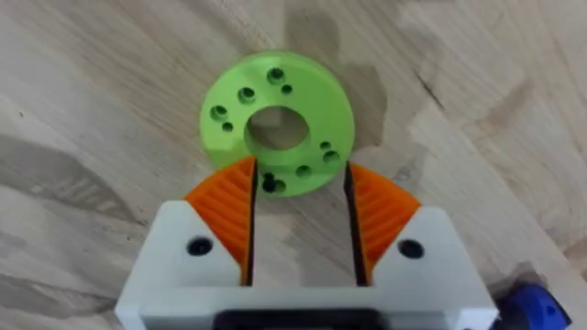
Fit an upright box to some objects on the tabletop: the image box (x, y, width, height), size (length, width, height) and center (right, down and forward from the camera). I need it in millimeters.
- green round plastic disc: [200, 51, 154, 145], [84, 80, 20], [-7, -25, 195] mm

